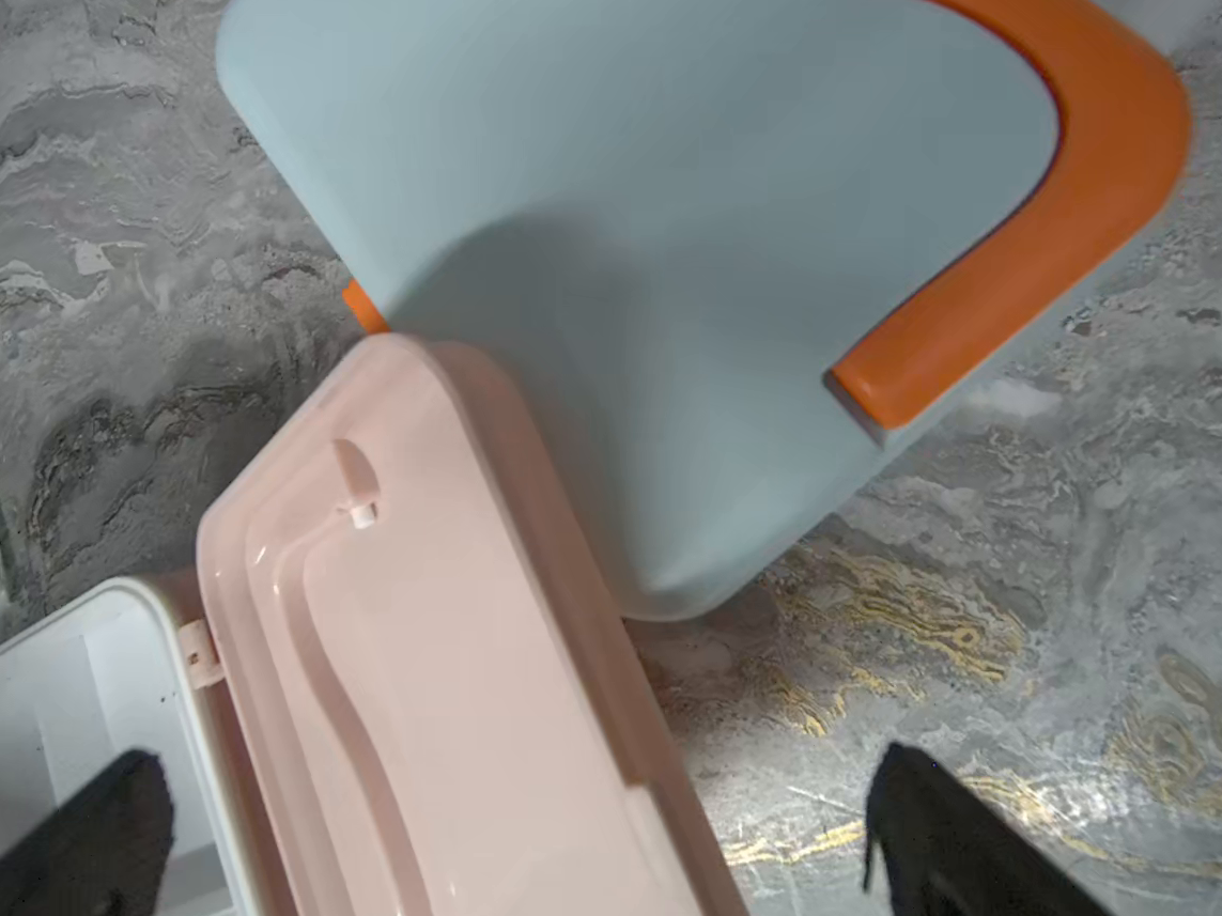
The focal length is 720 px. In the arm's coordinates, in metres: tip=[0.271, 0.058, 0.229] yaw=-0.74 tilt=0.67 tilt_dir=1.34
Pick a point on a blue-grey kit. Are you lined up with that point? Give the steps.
Blue-grey kit: at (592, 125)
Where the gripper would land, going straight down: (630, 687)
Error right in the image ≈ -0.010 m
Error up in the image ≈ 0.117 m
Image right, in the arm's axes = (cos(yaw), sin(yaw)) = (cos(-0.74), sin(-0.74)) = (0.738, -0.674)
Image up, in the arm's axes = (-sin(yaw), cos(yaw)) = (0.674, 0.738)
Move = error right · image right + error up · image up = -0.010 · (0.738, -0.674) + 0.117 · (0.674, 0.738) = (0.071, 0.093) m
New position = tip + move = (0.271, 0.058) + (0.071, 0.093) = (0.342, 0.151) m
Length of the move = √(0.071² + 0.093²) = 0.117 m
Lined up (within 0.02 m)? 0.117 ≥ 0.02, so no
